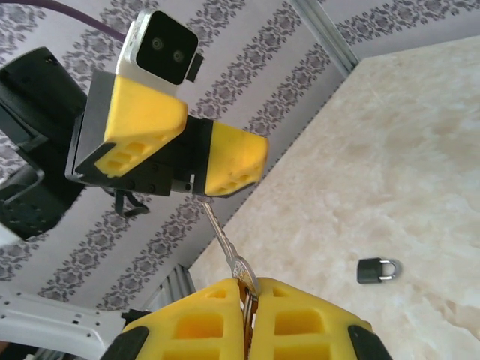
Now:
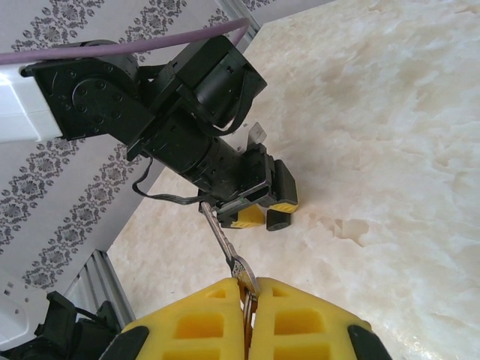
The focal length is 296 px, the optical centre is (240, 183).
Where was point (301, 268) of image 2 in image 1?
[401, 345]
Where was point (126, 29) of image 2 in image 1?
[229, 65]
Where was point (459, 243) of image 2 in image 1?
out of view
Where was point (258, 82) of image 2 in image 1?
moved
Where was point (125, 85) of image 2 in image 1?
moved
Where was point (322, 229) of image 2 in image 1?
[428, 306]
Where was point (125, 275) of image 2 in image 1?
hidden
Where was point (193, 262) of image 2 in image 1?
hidden
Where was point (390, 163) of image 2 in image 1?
out of view
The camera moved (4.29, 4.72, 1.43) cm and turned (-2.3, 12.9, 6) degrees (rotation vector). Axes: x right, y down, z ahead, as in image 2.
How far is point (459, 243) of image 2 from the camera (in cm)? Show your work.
Same point in image 1: out of view, so can't triangulate
Depth by eye: about 24.1 cm
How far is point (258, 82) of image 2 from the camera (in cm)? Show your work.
Same point in image 1: it moved, so can't triangulate
Depth by eye: about 24.8 cm
